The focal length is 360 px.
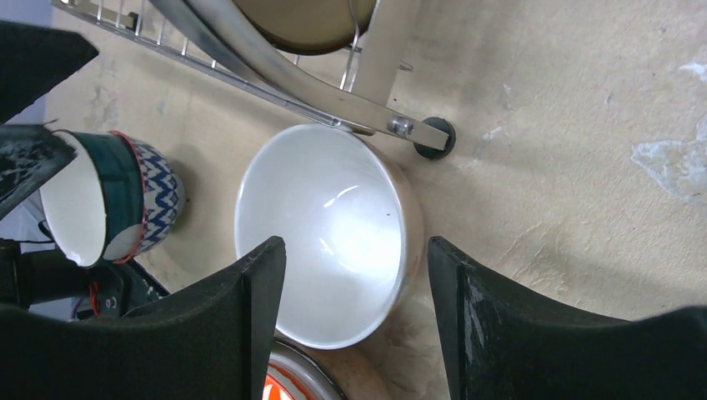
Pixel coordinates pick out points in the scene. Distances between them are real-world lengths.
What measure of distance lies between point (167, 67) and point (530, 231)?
37.0 cm

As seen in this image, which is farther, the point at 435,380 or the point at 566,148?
the point at 435,380

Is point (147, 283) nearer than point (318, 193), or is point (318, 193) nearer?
point (318, 193)

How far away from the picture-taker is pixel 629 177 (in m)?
0.160

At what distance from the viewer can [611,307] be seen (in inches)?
6.52

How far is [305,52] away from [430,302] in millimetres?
153

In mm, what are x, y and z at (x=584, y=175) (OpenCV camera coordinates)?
(106, -15, 170)

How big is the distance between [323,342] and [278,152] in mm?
104

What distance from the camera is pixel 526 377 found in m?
0.063

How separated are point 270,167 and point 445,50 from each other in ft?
0.394

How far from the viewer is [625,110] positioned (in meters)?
0.160

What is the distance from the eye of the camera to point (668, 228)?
0.153 metres

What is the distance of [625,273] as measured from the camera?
0.162 metres

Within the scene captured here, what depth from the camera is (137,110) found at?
0.400 m

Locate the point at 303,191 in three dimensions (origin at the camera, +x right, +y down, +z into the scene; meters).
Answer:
(-0.037, -0.010, 0.232)

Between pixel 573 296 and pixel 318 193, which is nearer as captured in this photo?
pixel 573 296

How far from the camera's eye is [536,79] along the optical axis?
18.0cm
